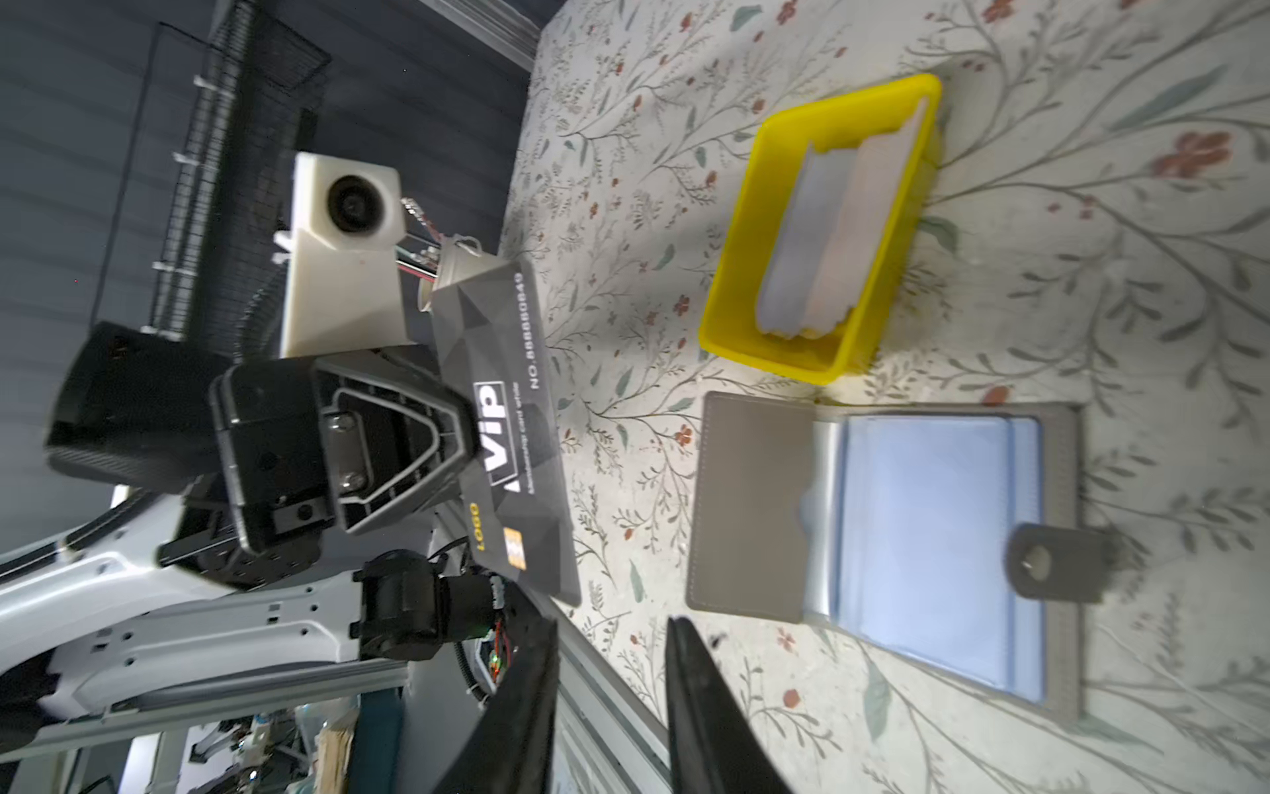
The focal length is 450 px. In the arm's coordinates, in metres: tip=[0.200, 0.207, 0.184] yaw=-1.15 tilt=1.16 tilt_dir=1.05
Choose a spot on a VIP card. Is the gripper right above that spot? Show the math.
VIP card: at (508, 425)
Going straight down, the gripper lands at: (927, 601)
Offset right in the image ≈ -0.027 m
Offset up in the image ≈ 0.048 m
Image right, in the arm's axes = (cos(yaw), sin(yaw)) = (cos(-1.15), sin(-1.15)) = (0.408, -0.913)
Image up, in the arm's axes = (-sin(yaw), cos(yaw)) = (0.913, 0.408)
Move = offset right × image right + offset up × image up = -0.027 × (0.408, -0.913) + 0.048 × (0.913, 0.408) = (0.033, 0.044) m
Target = tip + move = (0.200, 0.207) + (0.033, 0.044) = (0.233, 0.251) m
Length of the move = √(0.033² + 0.044²) = 0.055 m
Lined up (within 0.02 m)? 0.055 ≥ 0.02, so no
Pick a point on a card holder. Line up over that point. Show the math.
Card holder: at (749, 508)
Going straight down, the gripper lands at: (927, 601)
Offset right in the image ≈ -0.059 m
Offset up in the image ≈ 0.040 m
Image right, in the arm's axes = (cos(yaw), sin(yaw)) = (cos(-1.15), sin(-1.15)) = (0.408, -0.913)
Image up, in the arm's axes = (-sin(yaw), cos(yaw)) = (0.913, 0.408)
Move = offset right × image right + offset up × image up = -0.059 × (0.408, -0.913) + 0.040 × (0.913, 0.408) = (0.012, 0.070) m
Target = tip + move = (0.200, 0.207) + (0.012, 0.070) = (0.212, 0.277) m
Length of the move = √(0.012² + 0.070²) = 0.071 m
Already lined up (within 0.02 m)? 0.071 ≥ 0.02, so no
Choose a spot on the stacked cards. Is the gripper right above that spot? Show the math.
Stacked cards: at (832, 240)
Going straight down, the gripper lands at: (927, 601)
Offset right in the image ≈ 0.011 m, ignoring height (the point only appears left of the landing spot because of the viewpoint)
Offset up in the image ≈ 0.147 m
Image right, in the arm's axes = (cos(yaw), sin(yaw)) = (cos(-1.15), sin(-1.15)) = (0.408, -0.913)
Image up, in the arm's axes = (-sin(yaw), cos(yaw)) = (0.913, 0.408)
Move = offset right × image right + offset up × image up = 0.011 × (0.408, -0.913) + 0.147 × (0.913, 0.408) = (0.139, 0.050) m
Target = tip + move = (0.200, 0.207) + (0.139, 0.050) = (0.339, 0.257) m
Length of the move = √(0.139² + 0.050²) = 0.148 m
Lined up (within 0.02 m)? 0.148 ≥ 0.02, so no
